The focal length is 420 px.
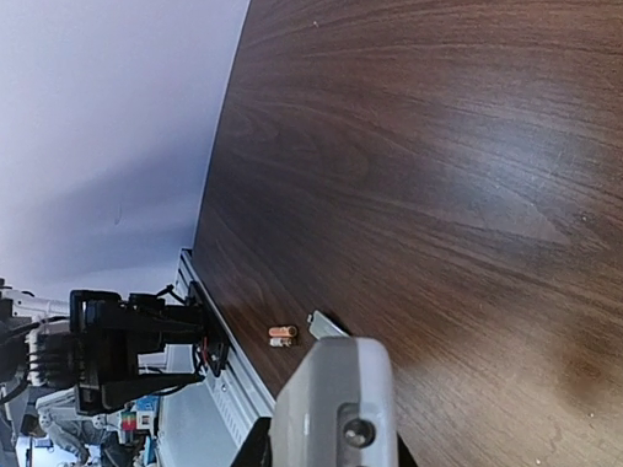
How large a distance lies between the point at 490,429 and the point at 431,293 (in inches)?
3.85

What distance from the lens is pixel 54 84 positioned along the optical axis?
1.932 feet

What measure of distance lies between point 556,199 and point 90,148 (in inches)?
27.81

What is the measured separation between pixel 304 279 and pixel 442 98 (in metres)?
0.218

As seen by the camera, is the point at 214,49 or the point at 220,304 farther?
the point at 214,49

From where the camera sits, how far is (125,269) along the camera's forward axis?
2.492ft

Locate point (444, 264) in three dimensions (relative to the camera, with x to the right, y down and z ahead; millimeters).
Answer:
(86, 21, 260)

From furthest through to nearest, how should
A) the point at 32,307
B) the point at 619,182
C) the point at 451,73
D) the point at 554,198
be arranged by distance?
the point at 32,307 → the point at 451,73 → the point at 554,198 → the point at 619,182

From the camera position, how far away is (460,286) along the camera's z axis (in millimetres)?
248

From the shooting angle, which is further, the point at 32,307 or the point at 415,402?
the point at 32,307

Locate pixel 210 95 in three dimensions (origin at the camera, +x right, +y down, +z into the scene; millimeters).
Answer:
(-186, -252, 722)

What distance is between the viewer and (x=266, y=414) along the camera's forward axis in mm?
451

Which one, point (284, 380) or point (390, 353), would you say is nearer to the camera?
point (390, 353)

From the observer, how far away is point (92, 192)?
682mm

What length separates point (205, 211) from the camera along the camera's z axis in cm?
70.5

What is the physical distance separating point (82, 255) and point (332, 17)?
2.010 feet

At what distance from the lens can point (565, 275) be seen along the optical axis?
0.615 ft

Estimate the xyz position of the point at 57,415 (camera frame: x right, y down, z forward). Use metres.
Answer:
(-0.918, 0.670, 1.219)

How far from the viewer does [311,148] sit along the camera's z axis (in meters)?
0.417

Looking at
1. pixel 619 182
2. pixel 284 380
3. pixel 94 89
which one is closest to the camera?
pixel 619 182

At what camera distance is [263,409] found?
456 millimetres

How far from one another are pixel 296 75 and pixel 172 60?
1.108 ft

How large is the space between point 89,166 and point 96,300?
438mm
